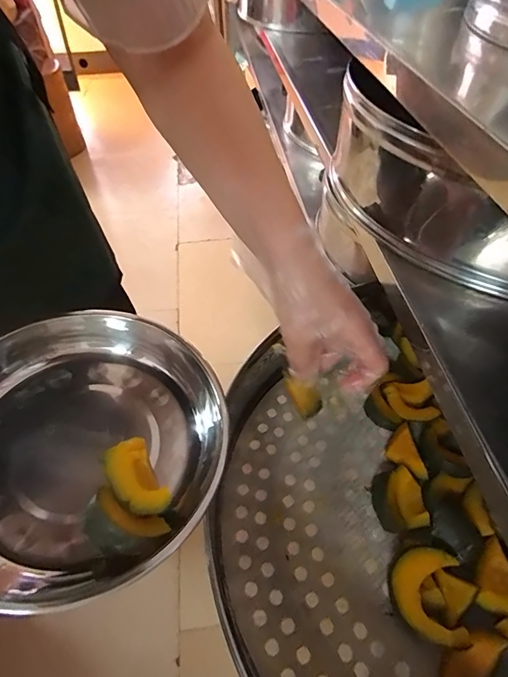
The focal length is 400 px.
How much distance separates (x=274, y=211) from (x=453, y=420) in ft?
0.735

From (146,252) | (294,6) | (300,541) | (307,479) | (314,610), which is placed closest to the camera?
(314,610)

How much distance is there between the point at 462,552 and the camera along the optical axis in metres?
0.361

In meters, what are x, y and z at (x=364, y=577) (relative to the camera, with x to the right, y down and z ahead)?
(0.104, 0.225, 0.373)

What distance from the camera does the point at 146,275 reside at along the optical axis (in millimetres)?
1402

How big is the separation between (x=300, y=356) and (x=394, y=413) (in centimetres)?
21.3

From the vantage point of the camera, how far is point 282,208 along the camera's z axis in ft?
1.020

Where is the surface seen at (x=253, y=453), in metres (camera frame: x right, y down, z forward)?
(0.000, 0.132, 0.457)

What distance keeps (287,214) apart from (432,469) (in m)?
0.305

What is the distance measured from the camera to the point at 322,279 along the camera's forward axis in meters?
0.302

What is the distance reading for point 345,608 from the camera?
0.358 m

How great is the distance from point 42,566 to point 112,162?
1986mm

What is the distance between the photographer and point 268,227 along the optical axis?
313 millimetres

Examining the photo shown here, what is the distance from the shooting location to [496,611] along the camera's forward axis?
0.338 m

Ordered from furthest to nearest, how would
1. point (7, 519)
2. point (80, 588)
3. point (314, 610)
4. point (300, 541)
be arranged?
1. point (300, 541)
2. point (314, 610)
3. point (7, 519)
4. point (80, 588)

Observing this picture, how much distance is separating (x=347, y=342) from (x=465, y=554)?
0.229 m

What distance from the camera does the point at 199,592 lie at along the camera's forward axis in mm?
756

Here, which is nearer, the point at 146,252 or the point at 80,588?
the point at 80,588

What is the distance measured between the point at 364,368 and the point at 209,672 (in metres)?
0.687

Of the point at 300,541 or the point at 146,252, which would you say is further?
the point at 146,252

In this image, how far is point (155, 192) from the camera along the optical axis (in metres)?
1.905

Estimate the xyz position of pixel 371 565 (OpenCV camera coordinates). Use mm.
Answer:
(113, 217, 379)

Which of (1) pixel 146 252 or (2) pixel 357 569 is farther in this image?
(1) pixel 146 252
